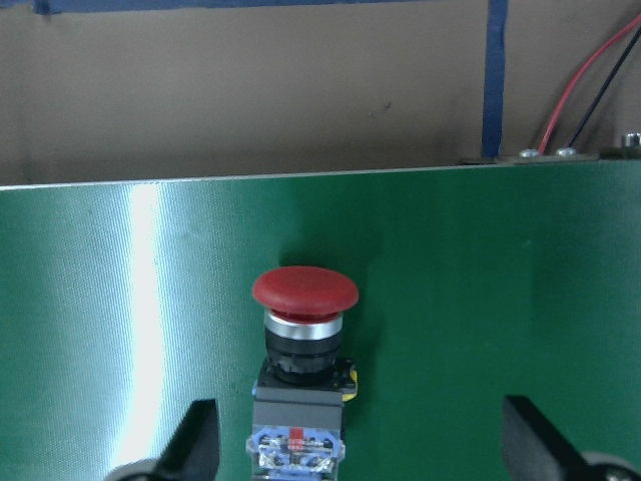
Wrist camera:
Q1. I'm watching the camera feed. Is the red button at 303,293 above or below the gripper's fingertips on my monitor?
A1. The red button at 303,293 appears above the gripper's fingertips in the image.

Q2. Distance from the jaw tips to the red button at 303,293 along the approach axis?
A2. Close to 1.5 cm.

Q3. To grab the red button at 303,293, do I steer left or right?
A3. Left.

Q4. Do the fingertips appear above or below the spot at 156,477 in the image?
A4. The fingertips appear above the spot at 156,477 in the image.

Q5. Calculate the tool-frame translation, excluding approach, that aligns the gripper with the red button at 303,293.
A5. You'd move 1.9 cm left and 3.7 cm up.

